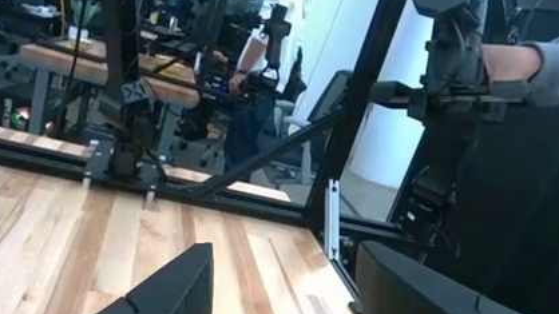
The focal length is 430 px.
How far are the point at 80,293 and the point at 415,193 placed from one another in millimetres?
694

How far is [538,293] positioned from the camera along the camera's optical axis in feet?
6.79

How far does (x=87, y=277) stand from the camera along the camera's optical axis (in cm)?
47.4

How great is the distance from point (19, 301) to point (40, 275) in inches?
1.87

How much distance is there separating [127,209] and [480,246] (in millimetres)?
2149

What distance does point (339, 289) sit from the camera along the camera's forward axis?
2.115 feet

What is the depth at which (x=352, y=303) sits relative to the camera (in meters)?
0.60

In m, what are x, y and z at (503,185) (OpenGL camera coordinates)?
(1.139, -0.148, -2.281)

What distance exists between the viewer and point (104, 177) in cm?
71.0

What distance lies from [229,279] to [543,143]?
2088 millimetres

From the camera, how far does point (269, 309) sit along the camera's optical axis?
53.4 cm

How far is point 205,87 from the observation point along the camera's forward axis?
7.057 ft

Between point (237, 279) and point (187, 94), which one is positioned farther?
point (187, 94)

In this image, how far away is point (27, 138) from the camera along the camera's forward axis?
0.78m

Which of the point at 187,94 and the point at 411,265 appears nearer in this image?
the point at 411,265

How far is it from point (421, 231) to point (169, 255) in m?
0.55

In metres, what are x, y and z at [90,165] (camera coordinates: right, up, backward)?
(-0.328, -0.014, -0.728)

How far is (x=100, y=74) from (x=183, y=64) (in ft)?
1.73

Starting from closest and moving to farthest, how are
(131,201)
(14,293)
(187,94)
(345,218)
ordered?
(14,293)
(131,201)
(345,218)
(187,94)

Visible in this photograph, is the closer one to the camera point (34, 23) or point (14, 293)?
point (14, 293)

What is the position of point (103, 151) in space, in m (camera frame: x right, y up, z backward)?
(-0.328, 0.010, -0.787)

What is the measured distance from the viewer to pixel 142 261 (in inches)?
21.39

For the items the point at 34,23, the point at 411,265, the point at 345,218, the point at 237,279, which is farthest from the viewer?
the point at 34,23
